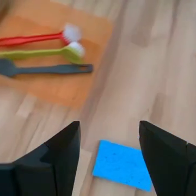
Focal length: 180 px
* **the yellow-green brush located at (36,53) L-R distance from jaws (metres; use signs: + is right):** -0.132
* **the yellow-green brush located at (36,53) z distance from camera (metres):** 0.363
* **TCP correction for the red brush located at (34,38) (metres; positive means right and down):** (-0.140, -0.049)
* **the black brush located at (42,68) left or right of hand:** left
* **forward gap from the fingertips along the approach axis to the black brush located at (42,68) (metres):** 0.260
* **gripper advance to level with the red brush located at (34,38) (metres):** 0.293
